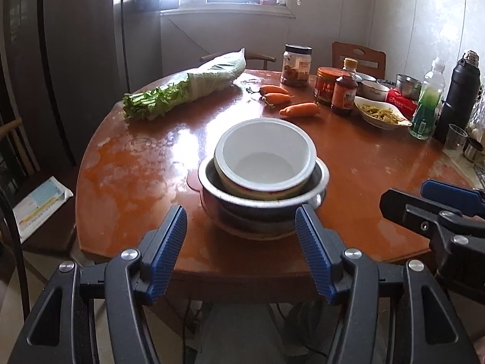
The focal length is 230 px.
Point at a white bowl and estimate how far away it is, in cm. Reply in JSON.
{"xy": [260, 154], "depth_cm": 29.3}
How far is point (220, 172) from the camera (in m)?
0.233
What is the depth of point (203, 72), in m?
0.550
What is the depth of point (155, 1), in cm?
88.4
